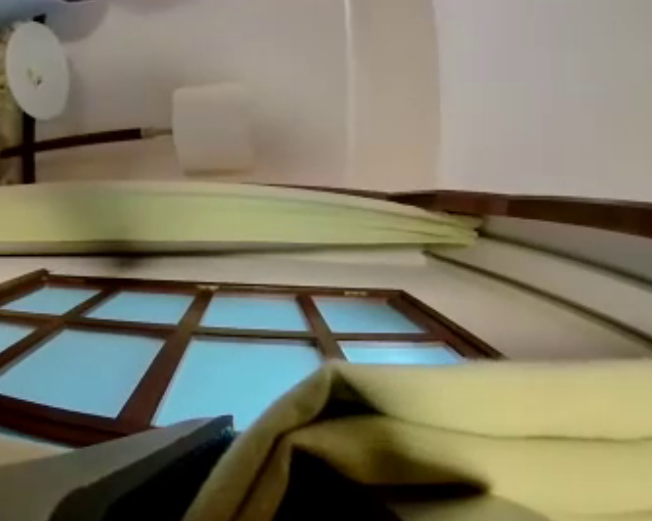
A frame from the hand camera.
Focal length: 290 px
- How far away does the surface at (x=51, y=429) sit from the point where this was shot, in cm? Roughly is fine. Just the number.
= 19
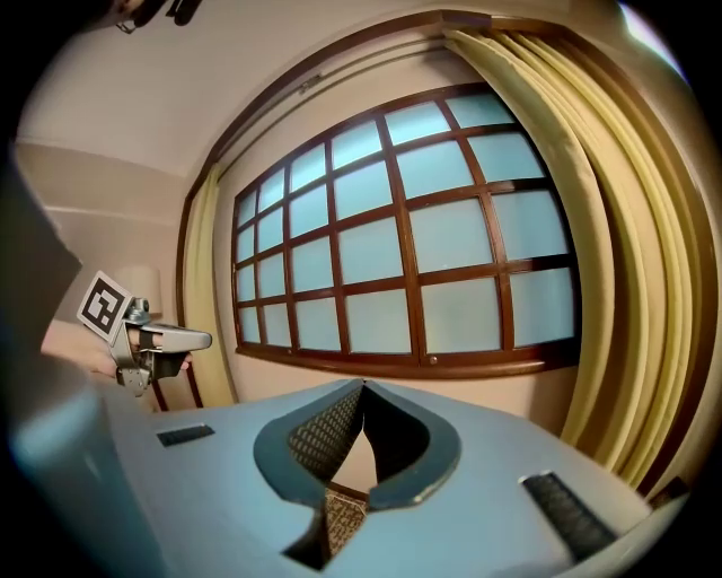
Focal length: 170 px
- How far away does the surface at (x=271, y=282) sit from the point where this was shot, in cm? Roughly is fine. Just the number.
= 83
